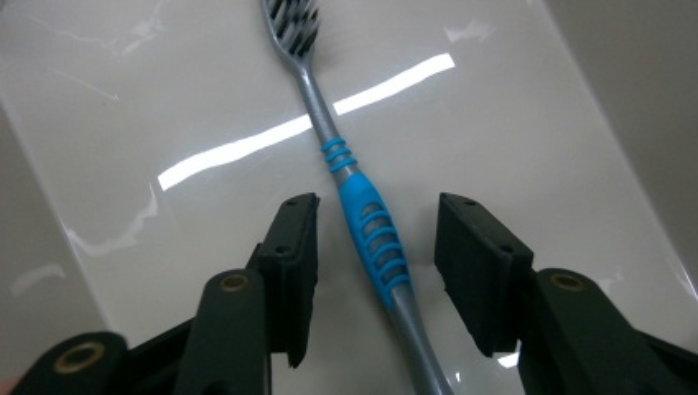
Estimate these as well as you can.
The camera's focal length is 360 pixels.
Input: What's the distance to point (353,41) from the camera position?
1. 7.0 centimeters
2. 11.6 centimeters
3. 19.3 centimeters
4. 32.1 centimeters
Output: 2. 11.6 centimeters
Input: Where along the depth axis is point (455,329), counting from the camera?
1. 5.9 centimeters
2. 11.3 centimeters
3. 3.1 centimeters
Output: 2. 11.3 centimeters
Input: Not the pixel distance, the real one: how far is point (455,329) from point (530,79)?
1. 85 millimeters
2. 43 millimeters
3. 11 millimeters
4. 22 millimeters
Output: 1. 85 millimeters
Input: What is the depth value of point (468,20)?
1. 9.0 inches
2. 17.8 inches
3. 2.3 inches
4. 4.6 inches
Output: 4. 4.6 inches
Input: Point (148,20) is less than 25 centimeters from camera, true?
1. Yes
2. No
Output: 1. Yes
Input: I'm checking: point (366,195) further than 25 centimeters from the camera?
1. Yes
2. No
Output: 2. No
